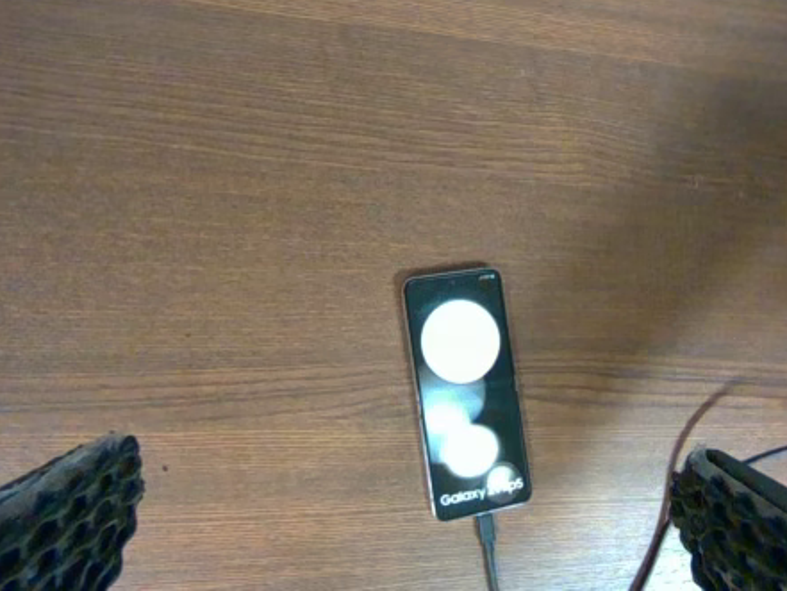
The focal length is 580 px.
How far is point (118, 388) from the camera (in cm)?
35.4
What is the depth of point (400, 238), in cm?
40.4
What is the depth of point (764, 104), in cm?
48.9
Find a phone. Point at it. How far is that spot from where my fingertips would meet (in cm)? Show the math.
Where the fingertips would meet: at (414, 475), depth ~ 9.5 cm
Phone: at (452, 299), depth ~ 40.2 cm
Forward = object depth - fingertip depth = 40.2 - 9.5 = 30.7 cm
Right of the fingertips ~ 2.3 cm
Down from the fingertips ~ -1.4 cm
Straight-line distance = sqrt(forward**2 + right**2 + down**2) = sqrt(30.7**2 + 2.3**2 + (-1.4)**2) = 30.8 cm
